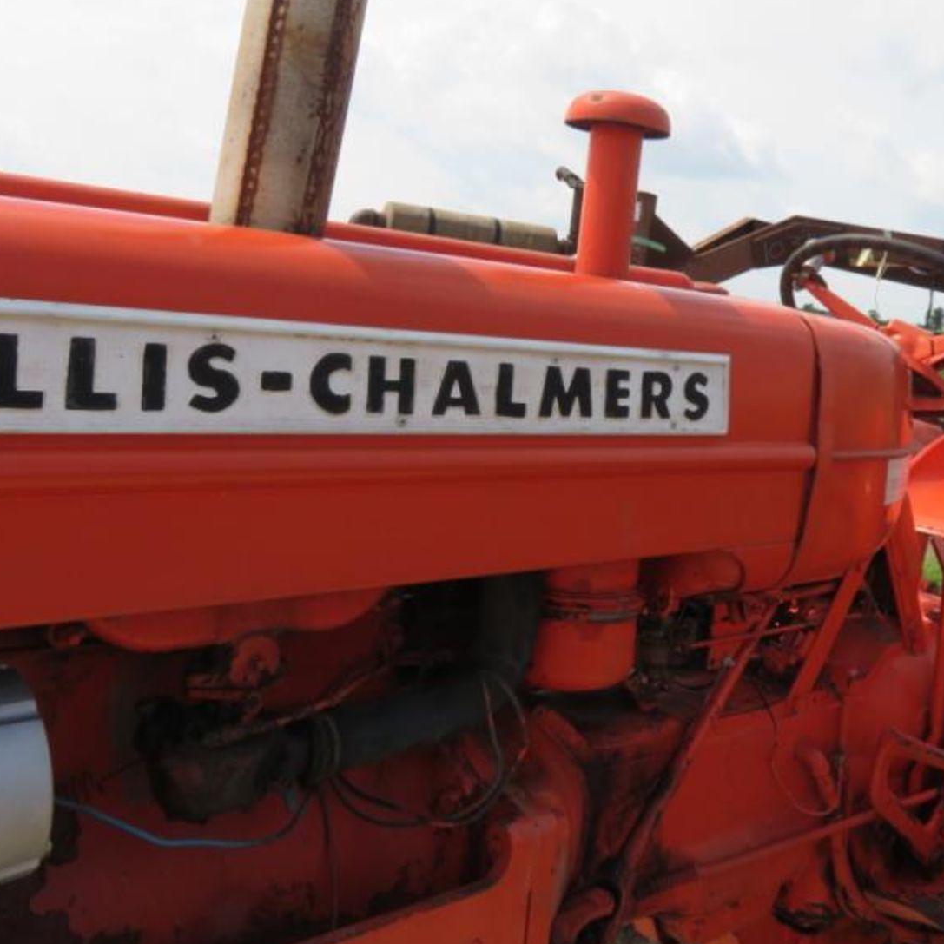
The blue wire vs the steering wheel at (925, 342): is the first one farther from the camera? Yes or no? No.
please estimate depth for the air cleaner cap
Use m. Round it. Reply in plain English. Looks like 1.7 m.
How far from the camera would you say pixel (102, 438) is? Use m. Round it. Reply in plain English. About 1.4 m from the camera.
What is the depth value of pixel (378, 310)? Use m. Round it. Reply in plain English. The depth is 1.5 m.
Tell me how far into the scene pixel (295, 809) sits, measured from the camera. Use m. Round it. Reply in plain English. About 1.7 m from the camera.
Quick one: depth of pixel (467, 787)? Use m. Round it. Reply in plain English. I'd say 1.8 m.
